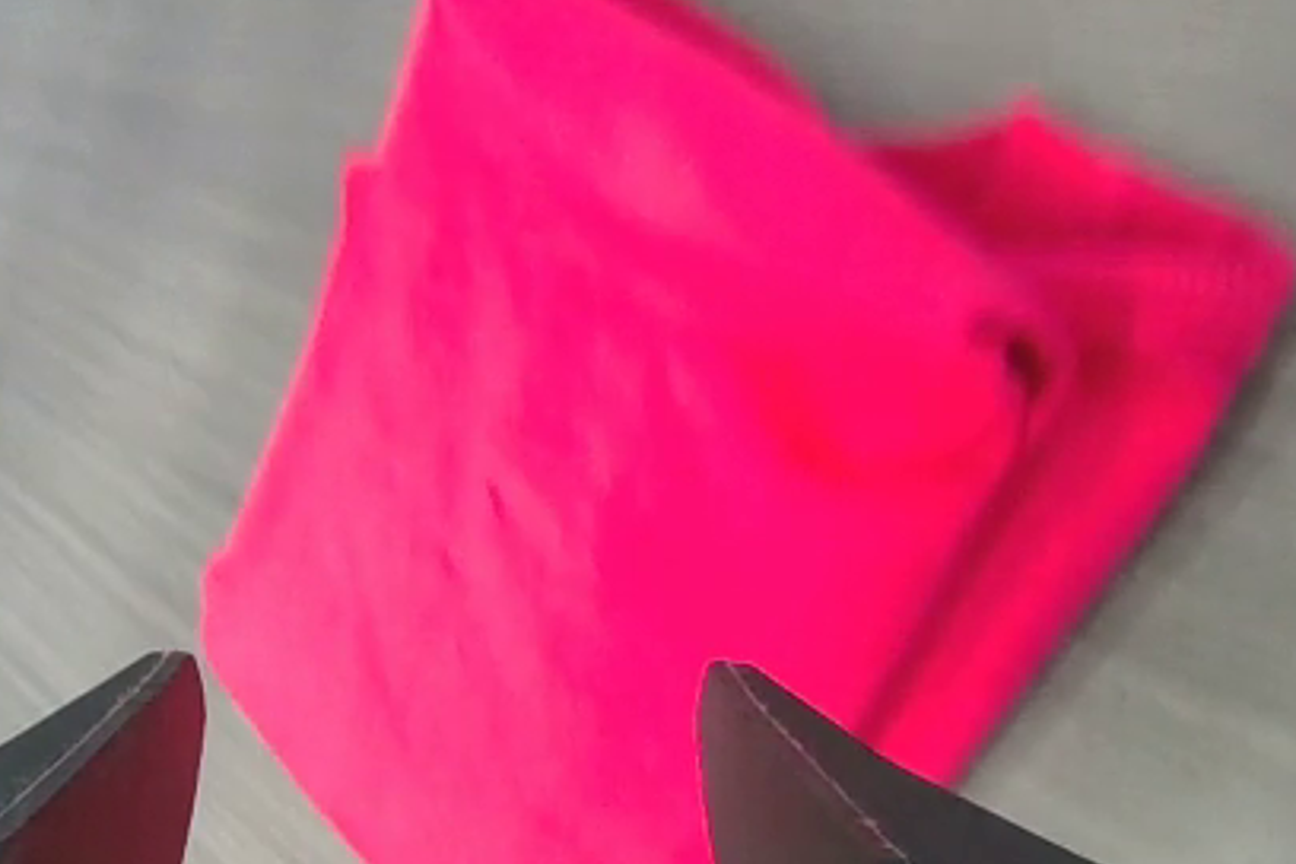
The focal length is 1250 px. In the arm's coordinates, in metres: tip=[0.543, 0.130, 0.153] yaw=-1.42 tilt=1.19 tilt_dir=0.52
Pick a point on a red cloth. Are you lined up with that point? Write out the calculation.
Red cloth: pixel (684, 379)
Where the gripper would land if lowered vertically: (906, 716)
Gap right in the picture ≈ -0.029 m
Gap up in the picture ≈ 0.068 m
Picture right, in the arm's axes = (cos(yaw), sin(yaw)) = (cos(-1.42), sin(-1.42)) = (0.150, -0.989)
Picture up, in the arm's axes = (-sin(yaw), cos(yaw)) = (0.989, 0.150)
Move = gap right × picture right + gap up × picture up = -0.029 × (0.150, -0.989) + 0.068 × (0.989, 0.150) = (0.063, 0.039) m
New position = tip + move = (0.543, 0.130) + (0.063, 0.039) = (0.606, 0.169) m
Distance to move = √(0.063² + 0.039²) = 0.074 m
Lined up (within 0.02 m)? 0.074 ≥ 0.02, so no
